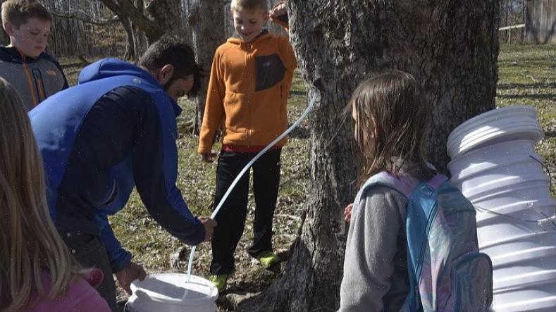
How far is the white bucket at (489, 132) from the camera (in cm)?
238.7
